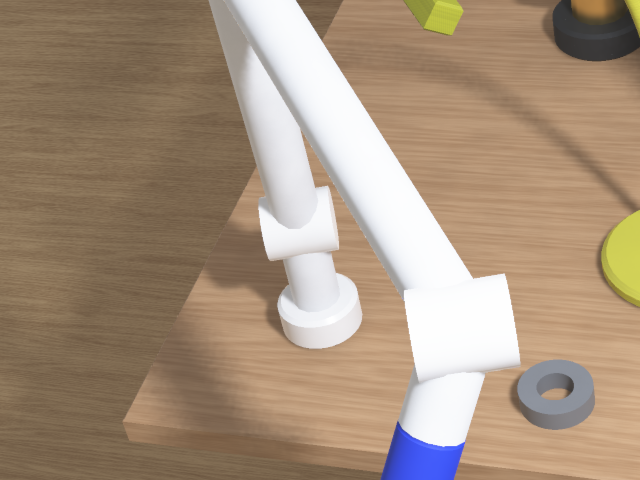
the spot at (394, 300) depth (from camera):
1.6 meters
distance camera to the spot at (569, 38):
1.8 meters
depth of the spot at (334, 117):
1.1 meters
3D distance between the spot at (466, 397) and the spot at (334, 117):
0.2 meters
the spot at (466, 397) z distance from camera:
1.0 meters
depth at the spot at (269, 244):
1.5 meters
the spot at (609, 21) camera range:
1.8 meters
